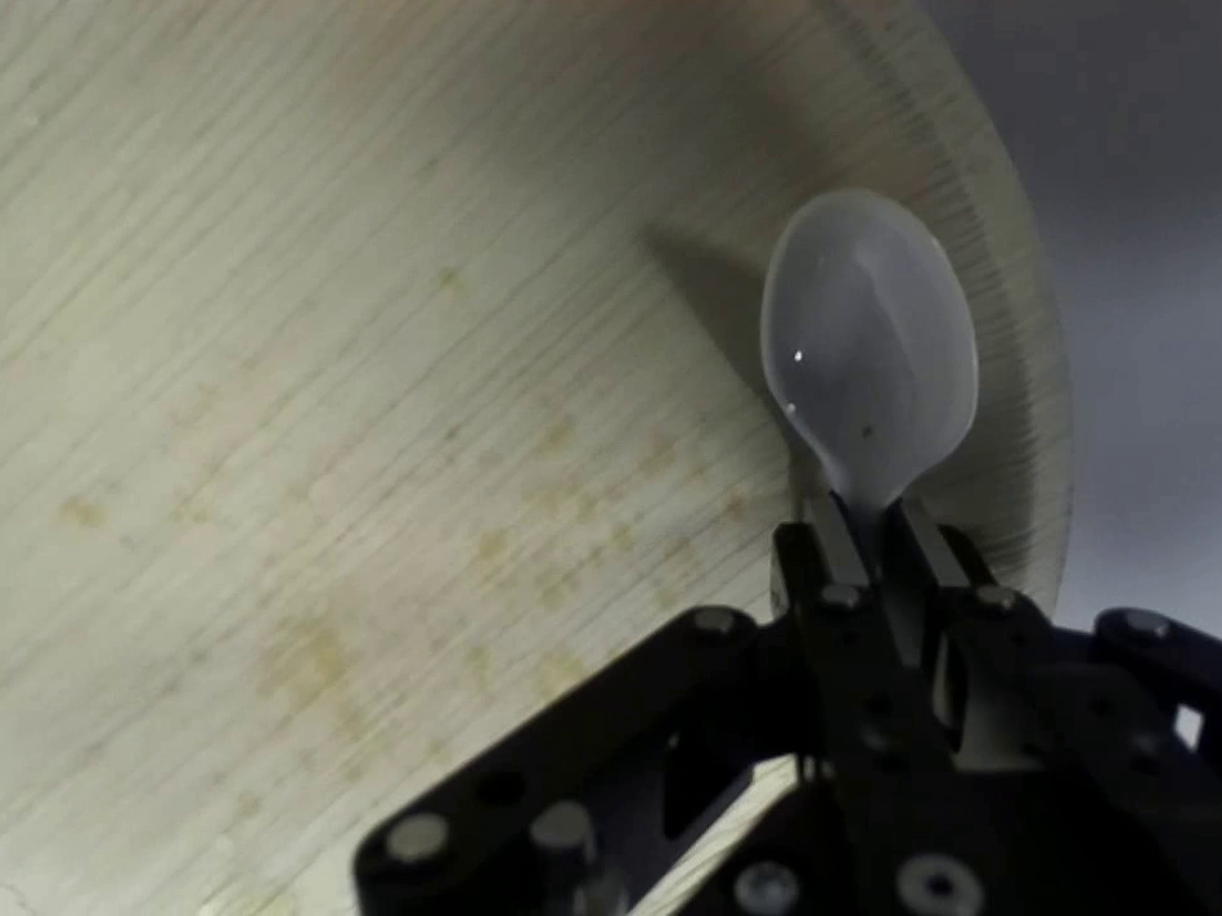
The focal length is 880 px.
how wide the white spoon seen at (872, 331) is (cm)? Roughly 4.0 cm.
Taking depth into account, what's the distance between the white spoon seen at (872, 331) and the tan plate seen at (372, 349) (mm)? I'd say 98 mm.
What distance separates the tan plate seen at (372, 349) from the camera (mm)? Somewhere near 176 mm.
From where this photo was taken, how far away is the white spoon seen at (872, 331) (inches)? Approximately 6.4 in.
